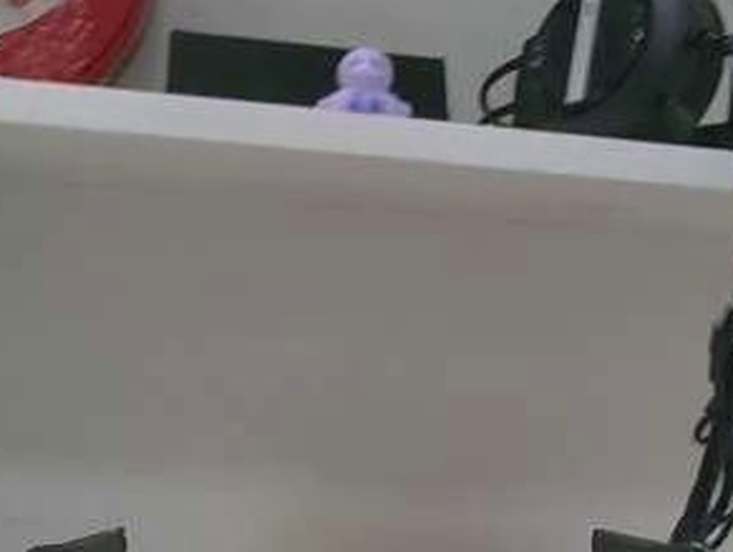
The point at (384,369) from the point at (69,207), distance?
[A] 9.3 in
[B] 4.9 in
A
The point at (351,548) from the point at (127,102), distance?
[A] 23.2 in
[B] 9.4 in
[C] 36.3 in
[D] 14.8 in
D
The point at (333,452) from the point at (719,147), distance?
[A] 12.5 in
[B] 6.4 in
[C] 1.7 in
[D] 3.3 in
A
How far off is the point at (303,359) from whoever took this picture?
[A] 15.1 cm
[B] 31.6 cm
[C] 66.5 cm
C
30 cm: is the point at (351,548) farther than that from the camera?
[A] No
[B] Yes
B
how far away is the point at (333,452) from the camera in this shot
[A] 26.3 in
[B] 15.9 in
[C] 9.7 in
A
